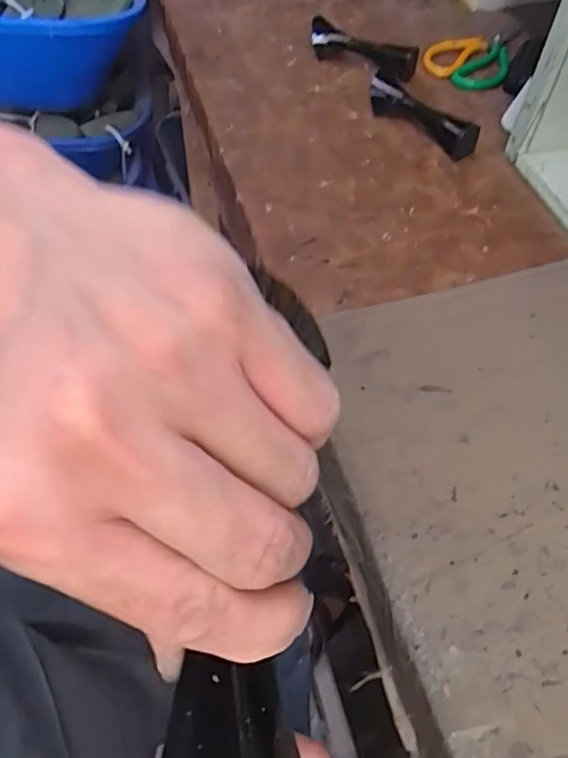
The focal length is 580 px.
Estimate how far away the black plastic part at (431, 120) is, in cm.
63.0
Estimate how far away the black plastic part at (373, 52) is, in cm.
70.6
